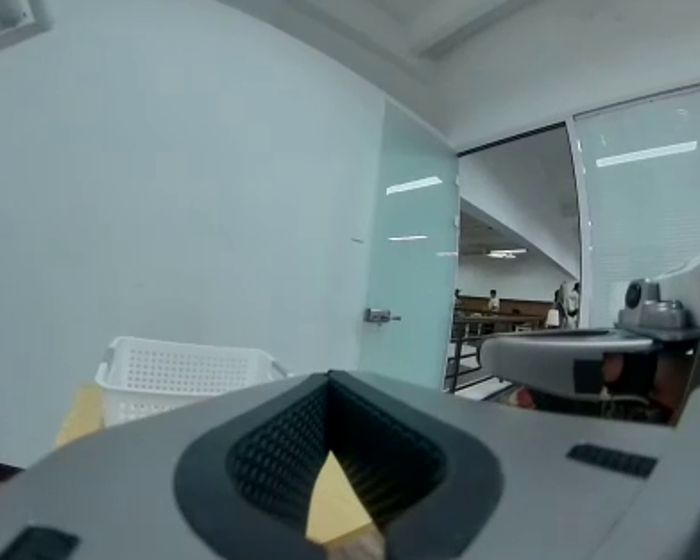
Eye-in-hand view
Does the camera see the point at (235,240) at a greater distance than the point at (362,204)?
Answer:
No.
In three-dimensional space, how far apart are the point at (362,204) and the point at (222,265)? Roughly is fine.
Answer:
829 millimeters.
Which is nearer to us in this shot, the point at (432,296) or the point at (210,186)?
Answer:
The point at (210,186).
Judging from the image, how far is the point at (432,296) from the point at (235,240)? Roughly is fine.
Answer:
1345 millimeters.
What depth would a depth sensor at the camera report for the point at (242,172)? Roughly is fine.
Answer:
1047 millimeters.
